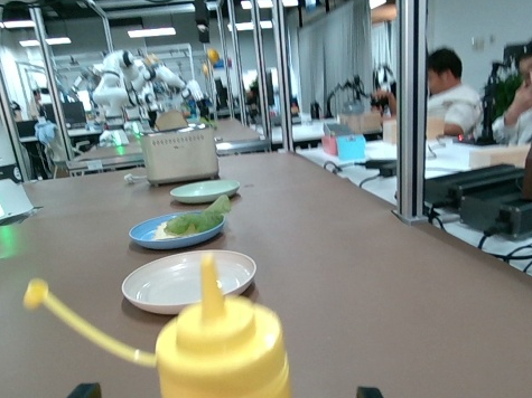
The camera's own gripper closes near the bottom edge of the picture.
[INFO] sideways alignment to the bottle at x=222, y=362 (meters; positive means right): -0.005
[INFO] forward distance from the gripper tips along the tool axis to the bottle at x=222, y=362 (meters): 0.016
